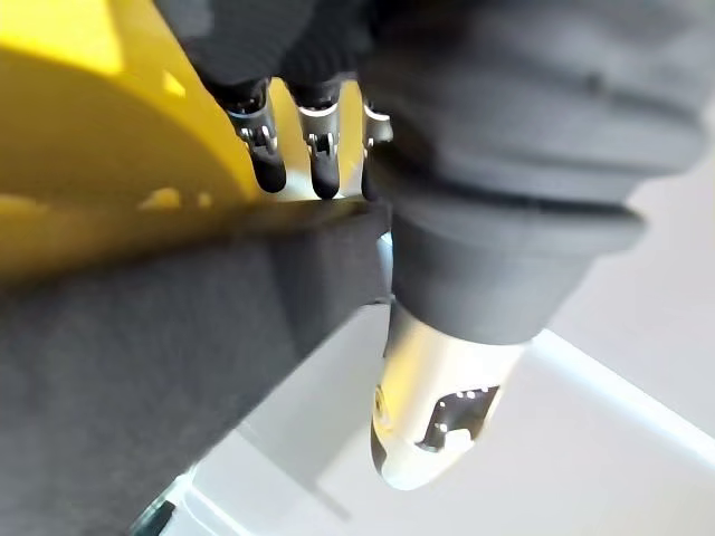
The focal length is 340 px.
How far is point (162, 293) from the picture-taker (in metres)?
0.089

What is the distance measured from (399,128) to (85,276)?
0.073 m

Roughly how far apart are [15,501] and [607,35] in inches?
5.00

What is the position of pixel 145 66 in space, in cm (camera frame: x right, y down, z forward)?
(-8.2, -7.8, 12.5)

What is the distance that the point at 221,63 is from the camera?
72 mm

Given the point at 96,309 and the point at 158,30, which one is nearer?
the point at 96,309

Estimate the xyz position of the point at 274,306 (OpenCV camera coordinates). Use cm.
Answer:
(-3.0, 0.9, 10.7)

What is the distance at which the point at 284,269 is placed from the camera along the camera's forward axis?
10.3 centimetres

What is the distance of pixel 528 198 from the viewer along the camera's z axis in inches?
2.21

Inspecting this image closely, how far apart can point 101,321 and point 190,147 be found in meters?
0.109

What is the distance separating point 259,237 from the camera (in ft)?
0.304

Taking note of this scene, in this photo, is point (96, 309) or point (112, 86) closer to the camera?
point (96, 309)

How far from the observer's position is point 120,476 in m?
0.071

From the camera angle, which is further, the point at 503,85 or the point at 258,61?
the point at 258,61

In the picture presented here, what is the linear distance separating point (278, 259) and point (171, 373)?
41mm

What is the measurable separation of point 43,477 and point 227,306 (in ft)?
0.163

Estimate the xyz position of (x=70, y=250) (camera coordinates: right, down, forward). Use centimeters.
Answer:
(-7.1, -0.6, 8.1)

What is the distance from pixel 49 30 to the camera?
95 mm

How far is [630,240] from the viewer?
0.060 metres

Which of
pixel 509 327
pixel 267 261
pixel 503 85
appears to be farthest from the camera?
pixel 267 261

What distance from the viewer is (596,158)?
0.173ft

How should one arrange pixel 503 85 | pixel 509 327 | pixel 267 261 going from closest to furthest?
1. pixel 503 85
2. pixel 509 327
3. pixel 267 261

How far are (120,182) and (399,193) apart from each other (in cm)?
13.0
